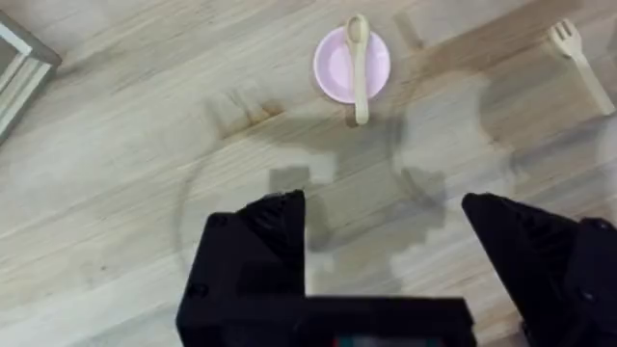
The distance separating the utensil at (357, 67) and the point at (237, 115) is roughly 0.14 m.
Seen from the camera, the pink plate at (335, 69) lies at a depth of 0.37 m.
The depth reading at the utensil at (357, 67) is 0.36 m.
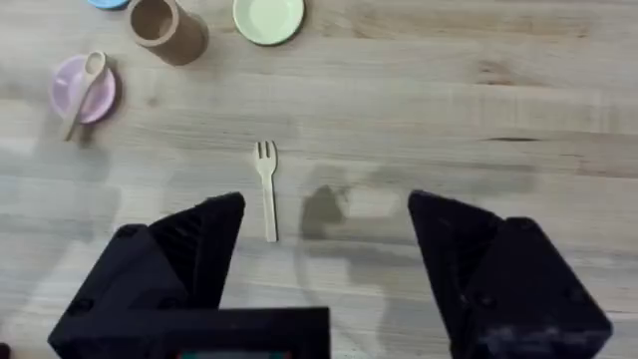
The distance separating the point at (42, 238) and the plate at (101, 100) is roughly 0.18 m.
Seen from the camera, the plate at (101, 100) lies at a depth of 0.42 m.
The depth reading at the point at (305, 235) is 0.40 m.
